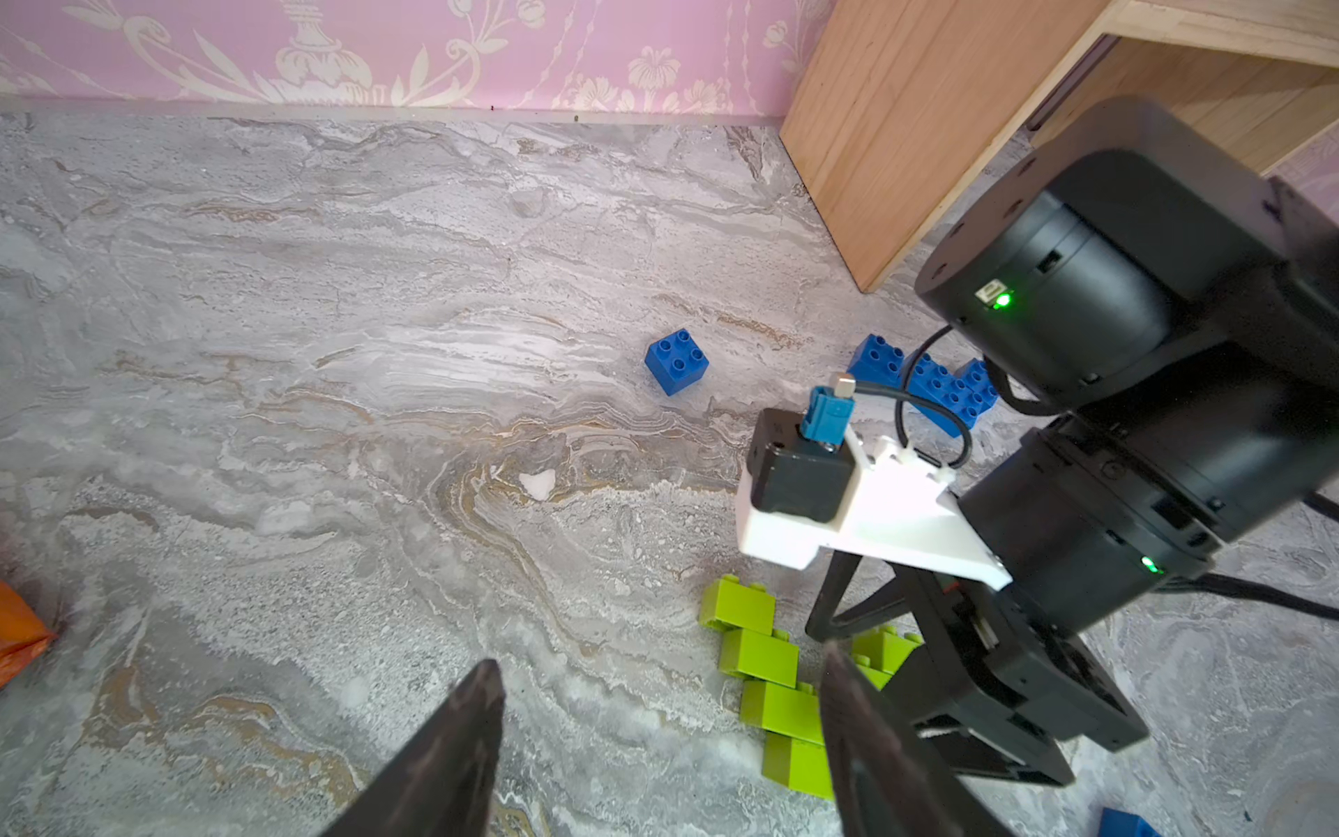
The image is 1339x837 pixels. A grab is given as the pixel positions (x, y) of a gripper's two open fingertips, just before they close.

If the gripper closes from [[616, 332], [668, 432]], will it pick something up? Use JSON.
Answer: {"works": false, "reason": "misses"}

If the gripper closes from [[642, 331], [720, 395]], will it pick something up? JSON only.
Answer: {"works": true}

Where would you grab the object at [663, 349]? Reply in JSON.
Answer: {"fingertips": [[636, 382], [708, 350]]}

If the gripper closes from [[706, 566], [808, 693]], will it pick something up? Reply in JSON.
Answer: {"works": false, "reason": "blocked"}

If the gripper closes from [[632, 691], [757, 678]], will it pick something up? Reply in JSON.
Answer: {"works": false, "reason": "finger_hits_object"}

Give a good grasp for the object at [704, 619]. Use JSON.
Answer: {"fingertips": [[691, 708], [809, 634]]}

